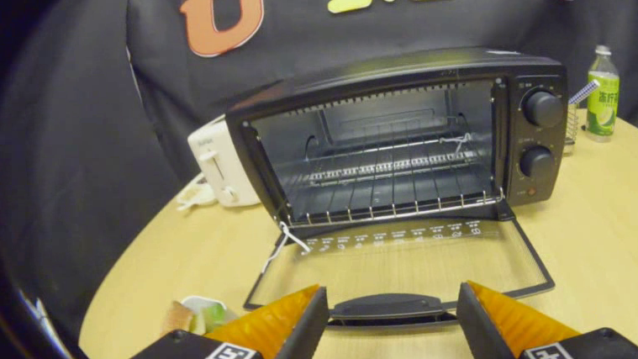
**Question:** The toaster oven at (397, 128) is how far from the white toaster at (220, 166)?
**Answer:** 29.7 cm

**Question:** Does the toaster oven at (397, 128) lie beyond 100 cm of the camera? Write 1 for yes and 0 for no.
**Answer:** 0

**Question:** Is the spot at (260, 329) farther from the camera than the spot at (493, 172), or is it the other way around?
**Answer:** the spot at (493, 172)

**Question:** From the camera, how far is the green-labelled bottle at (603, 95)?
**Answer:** 23.3 cm

